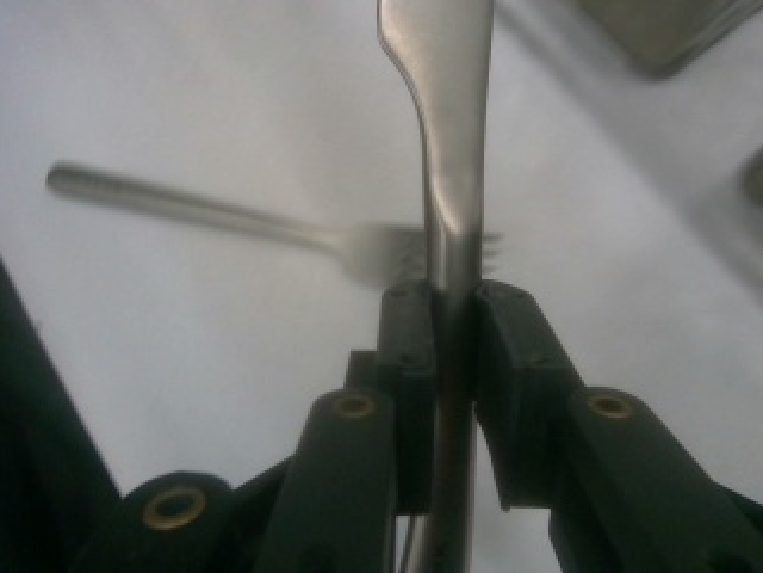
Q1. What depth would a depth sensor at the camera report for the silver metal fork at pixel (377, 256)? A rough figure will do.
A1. Looks like 19 centimeters.

